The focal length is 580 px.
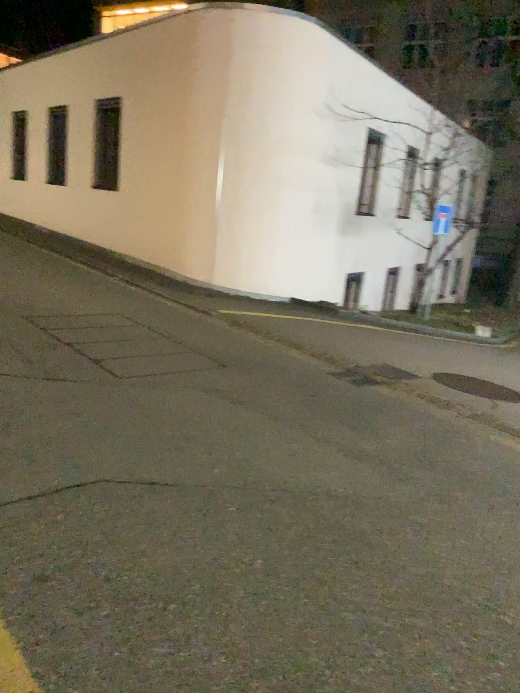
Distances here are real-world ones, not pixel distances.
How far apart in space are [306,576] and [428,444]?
2.09 m

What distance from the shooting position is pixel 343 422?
4590 mm

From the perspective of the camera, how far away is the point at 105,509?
2.89 metres

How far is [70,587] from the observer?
231 centimetres

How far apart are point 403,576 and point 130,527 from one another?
132 cm

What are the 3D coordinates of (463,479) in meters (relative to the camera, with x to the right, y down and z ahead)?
(1.37, 0.94, 3.85)

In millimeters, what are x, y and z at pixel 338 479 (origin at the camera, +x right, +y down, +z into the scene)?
(500, 881, 3611)

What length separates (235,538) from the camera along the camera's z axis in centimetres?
281

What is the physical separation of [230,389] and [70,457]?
1.81m

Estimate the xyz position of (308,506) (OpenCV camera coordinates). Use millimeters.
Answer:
(279, 939, 3227)

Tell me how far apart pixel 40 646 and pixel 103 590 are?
346 mm

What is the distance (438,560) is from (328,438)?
145 centimetres

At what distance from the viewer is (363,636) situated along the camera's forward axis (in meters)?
2.28

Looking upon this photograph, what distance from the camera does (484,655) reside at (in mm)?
2281

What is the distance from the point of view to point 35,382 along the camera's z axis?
443cm

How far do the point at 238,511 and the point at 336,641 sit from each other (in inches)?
37.8

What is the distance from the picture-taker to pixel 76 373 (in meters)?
4.75

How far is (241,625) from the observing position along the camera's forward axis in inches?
88.3
